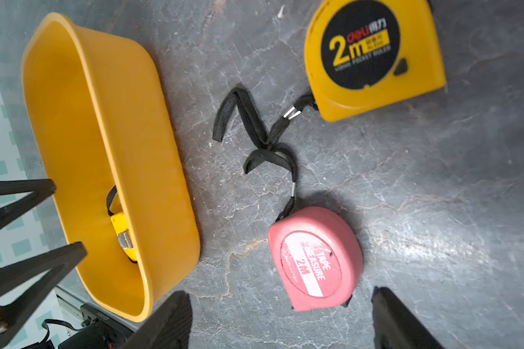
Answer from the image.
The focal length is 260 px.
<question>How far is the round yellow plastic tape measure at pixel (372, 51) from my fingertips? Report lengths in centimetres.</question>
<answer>10.7 cm</answer>
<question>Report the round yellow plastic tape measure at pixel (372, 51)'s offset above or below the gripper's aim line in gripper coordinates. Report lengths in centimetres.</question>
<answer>7.9 cm up</answer>
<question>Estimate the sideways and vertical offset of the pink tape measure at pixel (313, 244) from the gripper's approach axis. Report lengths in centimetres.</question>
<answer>2.0 cm right; 2.5 cm down</answer>
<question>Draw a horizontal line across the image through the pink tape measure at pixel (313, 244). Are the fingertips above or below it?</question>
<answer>below</answer>
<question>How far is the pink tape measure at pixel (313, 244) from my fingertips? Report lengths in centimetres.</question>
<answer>6.8 cm</answer>
